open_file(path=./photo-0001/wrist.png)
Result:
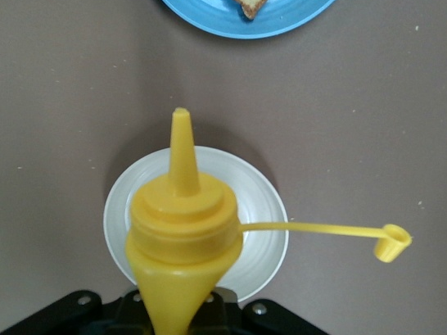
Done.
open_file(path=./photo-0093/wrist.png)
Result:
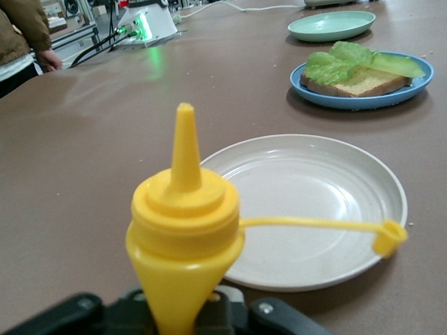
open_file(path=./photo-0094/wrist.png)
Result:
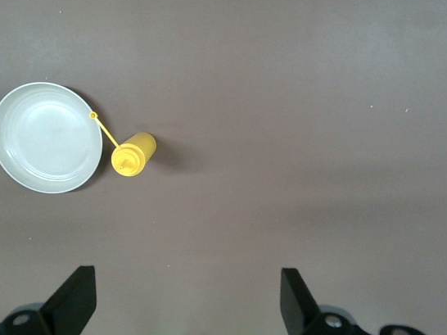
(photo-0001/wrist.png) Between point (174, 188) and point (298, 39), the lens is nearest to point (174, 188).
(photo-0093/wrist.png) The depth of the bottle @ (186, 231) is 0.098 meters.
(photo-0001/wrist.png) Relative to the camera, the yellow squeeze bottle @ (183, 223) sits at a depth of 0.098 meters.
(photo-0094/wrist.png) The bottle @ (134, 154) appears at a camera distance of 0.434 meters.
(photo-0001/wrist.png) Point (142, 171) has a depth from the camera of 0.331 meters.
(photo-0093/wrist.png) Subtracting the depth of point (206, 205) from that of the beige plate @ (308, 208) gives 0.191 meters.
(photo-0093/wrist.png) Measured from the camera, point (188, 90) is 0.613 meters away.
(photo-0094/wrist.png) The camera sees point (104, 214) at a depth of 0.606 meters.
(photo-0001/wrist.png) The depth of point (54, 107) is 0.330 meters.
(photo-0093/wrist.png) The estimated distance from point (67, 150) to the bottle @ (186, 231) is 0.454 meters.
